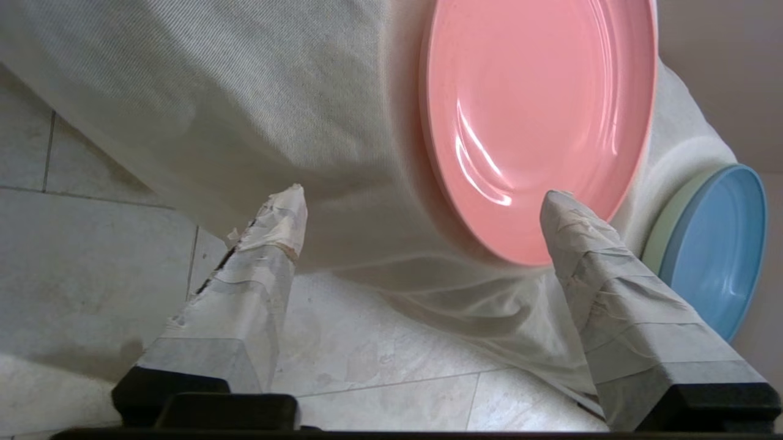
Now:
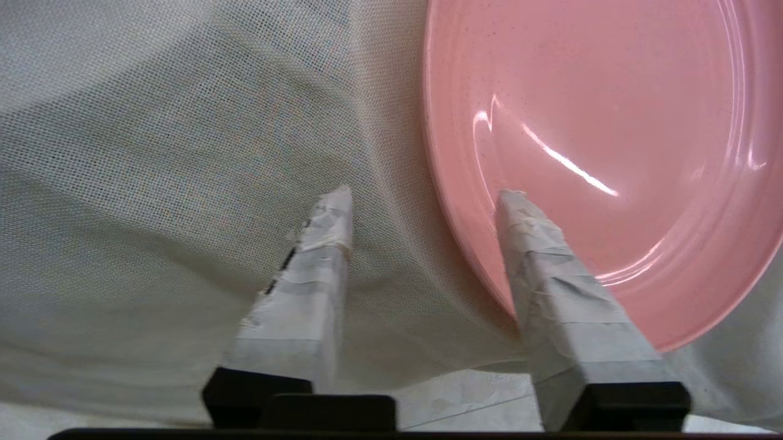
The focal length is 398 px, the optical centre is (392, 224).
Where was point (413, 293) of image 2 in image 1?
[383, 178]
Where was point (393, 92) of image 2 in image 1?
[407, 27]
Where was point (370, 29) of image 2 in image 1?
out of view
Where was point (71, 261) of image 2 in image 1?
[130, 80]
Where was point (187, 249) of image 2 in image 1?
[229, 97]
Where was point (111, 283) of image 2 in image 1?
[148, 112]
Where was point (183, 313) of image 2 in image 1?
[187, 164]
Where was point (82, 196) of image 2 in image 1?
[173, 24]
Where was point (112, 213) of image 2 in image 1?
[189, 46]
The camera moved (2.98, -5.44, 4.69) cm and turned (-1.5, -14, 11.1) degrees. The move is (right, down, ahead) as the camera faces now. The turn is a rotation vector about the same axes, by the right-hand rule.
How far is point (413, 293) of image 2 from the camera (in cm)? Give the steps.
Same point in image 1: (383, 178)
Lens distortion: small
Without the rotation = (383, 178) rotated by (1.5, 14, -11.1) degrees = (471, 159)
Shift in y = 159 − 293 = -134 px
Pixels from centre = 159 − 224 = -65 px
Depth = (focal length × move down − pixels from centre × move ahead) ÷ shift = (398 × (-5.44) − (-65) × 4.69) ÷ (-134) = (-2165.12 − (-304.85)) ÷ (-134) = -1860.27 ÷ (-134) = 13.9 cm
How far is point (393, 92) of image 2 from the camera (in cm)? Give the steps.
Same point in image 1: (407, 27)
Lens distortion: small
Without the rotation = (407, 27) rotated by (1.5, 14, -11.1) degrees = (466, -1)
Shift in y = -1 − 92 = -93 px
Pixels from centre = -1 − 224 = -225 px
Depth = (focal length × move down − pixels from centre × move ahead) ÷ shift = (398 × (-5.44) − (-225) × 4.69) ÷ (-93) = (-2165.12 − (-1055.25)) ÷ (-93) = -1109.87 ÷ (-93) = 11.9 cm
